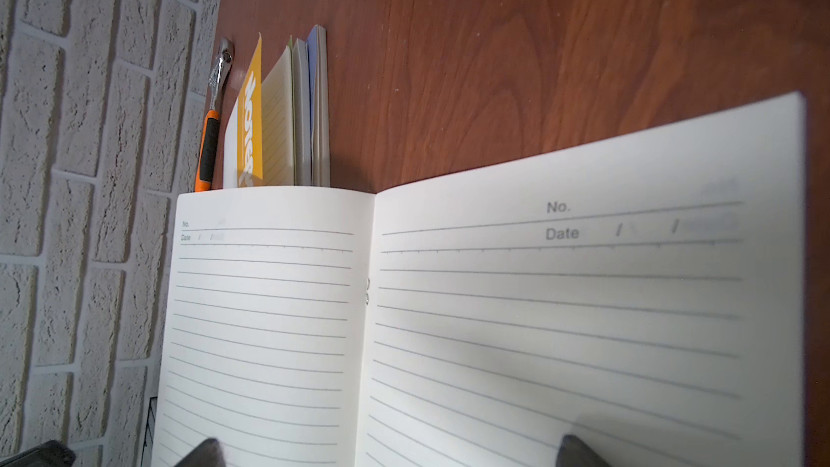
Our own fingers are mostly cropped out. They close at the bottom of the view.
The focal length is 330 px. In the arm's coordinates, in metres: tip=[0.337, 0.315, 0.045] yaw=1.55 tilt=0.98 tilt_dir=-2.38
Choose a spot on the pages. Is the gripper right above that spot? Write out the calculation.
Pages: pixel (447, 336)
Spot straight below the gripper: (466, 432)
Offset right in the picture ≈ -0.007 m
Offset up in the picture ≈ 0.032 m
Picture right, in the arm's axes = (cos(yaw), sin(yaw)) = (cos(1.55), sin(1.55)) = (0.021, 1.000)
Picture up, in the arm's axes = (-sin(yaw), cos(yaw)) = (-1.000, 0.021)
Move = offset right · picture right + offset up · picture up = -0.007 · (0.021, 1.000) + 0.032 · (-1.000, 0.021) = (-0.032, -0.006) m
Goal = tip + move = (0.337, 0.315) + (-0.032, -0.006) = (0.305, 0.309) m
Distance to move = √((-0.032)² + (-0.006)²) = 0.033 m
Lined up (within 0.02 m)? 0.033 ≥ 0.02, so no
